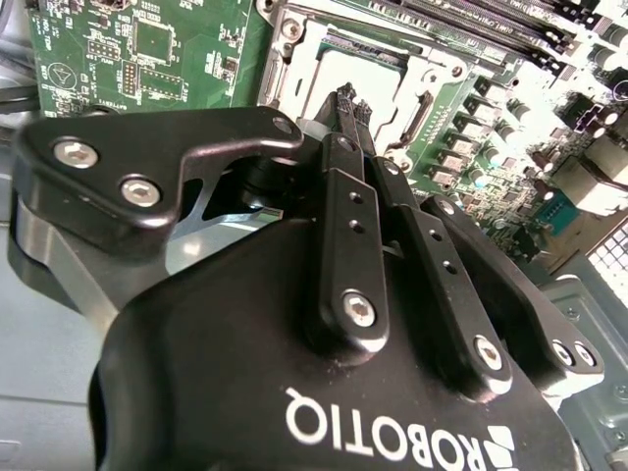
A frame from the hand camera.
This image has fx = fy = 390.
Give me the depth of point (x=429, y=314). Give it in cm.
7.4
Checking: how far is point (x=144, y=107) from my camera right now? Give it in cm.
18.0
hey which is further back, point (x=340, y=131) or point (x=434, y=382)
point (x=340, y=131)
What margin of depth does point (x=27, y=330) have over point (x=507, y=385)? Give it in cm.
9.3
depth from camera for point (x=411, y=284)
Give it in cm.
8.1
